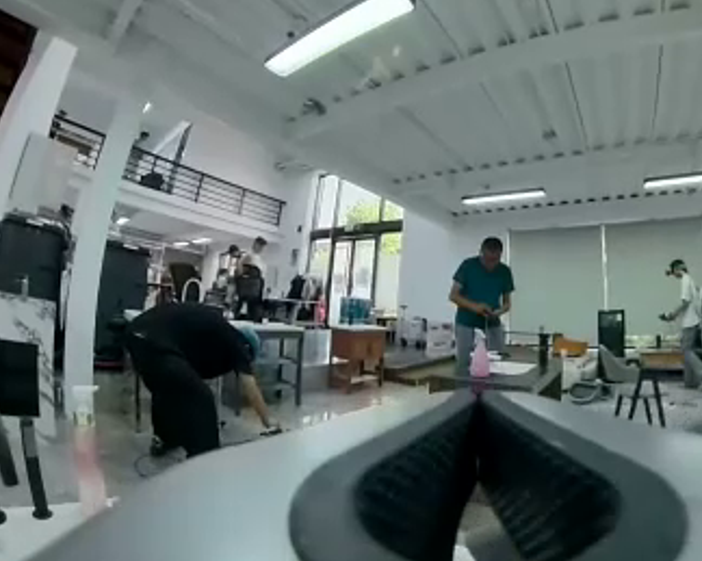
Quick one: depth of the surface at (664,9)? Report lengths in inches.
36.4 inches
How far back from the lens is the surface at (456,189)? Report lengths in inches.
169.8 inches
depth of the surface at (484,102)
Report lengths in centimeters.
248.3 centimeters
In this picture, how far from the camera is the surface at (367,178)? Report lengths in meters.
4.400 meters
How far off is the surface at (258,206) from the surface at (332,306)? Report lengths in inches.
93.2 inches
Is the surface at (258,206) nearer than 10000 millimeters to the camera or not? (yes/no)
Yes
